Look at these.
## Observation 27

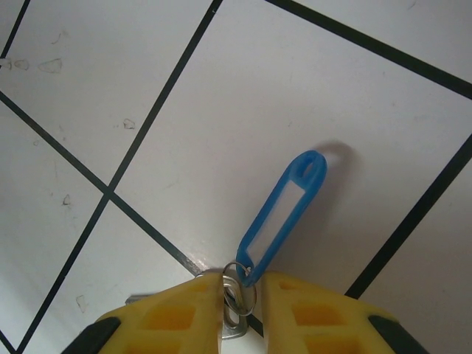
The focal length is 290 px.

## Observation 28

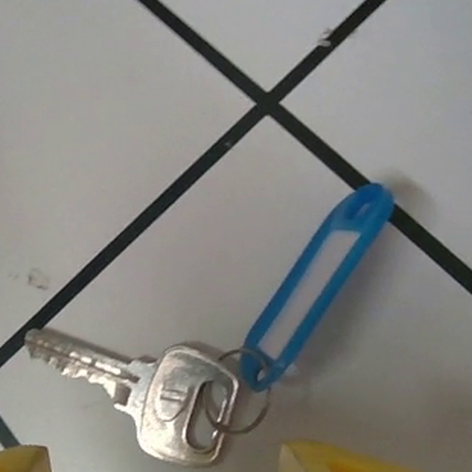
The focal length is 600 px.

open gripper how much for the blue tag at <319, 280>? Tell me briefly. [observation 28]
roughly 12 millimeters
